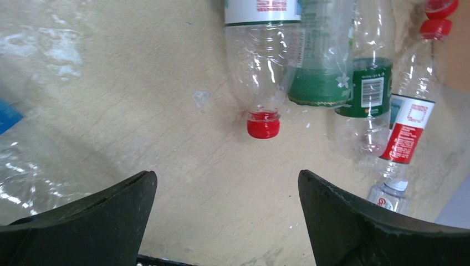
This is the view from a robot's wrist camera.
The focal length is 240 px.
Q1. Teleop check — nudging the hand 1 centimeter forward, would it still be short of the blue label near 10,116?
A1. Yes.

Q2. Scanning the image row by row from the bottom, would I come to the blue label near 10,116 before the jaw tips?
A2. No.

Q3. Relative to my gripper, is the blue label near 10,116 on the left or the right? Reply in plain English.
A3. The lateral correction needed for the blue label near 10,116 is to the left.

